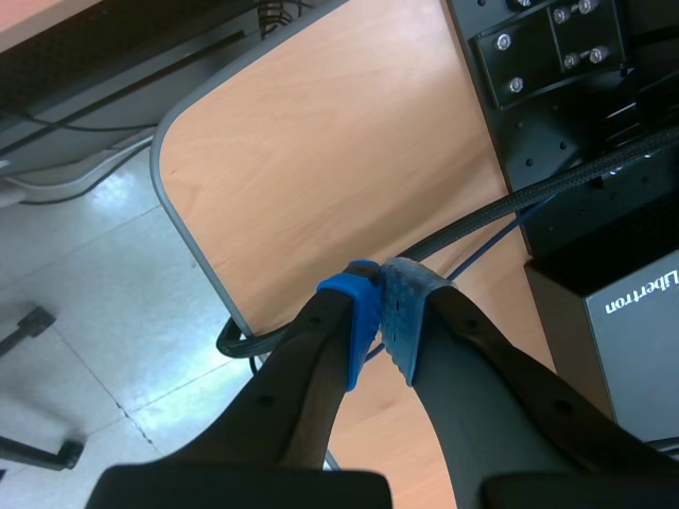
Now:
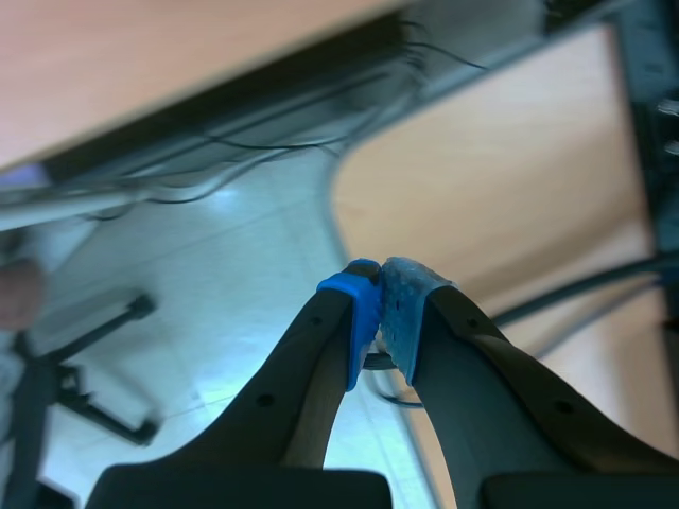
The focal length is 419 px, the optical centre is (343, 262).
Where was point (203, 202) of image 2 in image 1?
[87, 197]
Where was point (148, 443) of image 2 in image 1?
[73, 464]
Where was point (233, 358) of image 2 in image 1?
[153, 359]
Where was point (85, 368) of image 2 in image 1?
out of view
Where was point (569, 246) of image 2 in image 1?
[427, 197]
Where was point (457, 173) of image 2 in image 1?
[297, 131]
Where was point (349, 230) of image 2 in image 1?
[190, 208]
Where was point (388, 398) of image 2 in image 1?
hidden
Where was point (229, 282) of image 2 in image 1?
[134, 280]
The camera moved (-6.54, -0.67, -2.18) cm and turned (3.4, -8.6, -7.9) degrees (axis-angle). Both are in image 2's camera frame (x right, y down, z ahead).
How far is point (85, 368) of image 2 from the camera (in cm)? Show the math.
Match in image 1: out of view, so can't triangulate
Depth ≈ 126.9 cm
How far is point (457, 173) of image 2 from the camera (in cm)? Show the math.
Match in image 1: (297, 131)
Lens distortion: small
Corrected for the turn = (297, 131) rotated by (-3.4, 8.6, 7.9) degrees = (377, 157)
Shift in x = 377 - 457 = -80 px
Pixels from centre = 377 - 343 = 34 px
Depth = (focal length × move right - pixels from centre × move ahead) / shift = (419 × (-6.54) - 34 × (-2.18)) / (-80) = (-2740.26 - (-74.12)) / (-80) = -2666.14 / (-80) = 33.3 cm
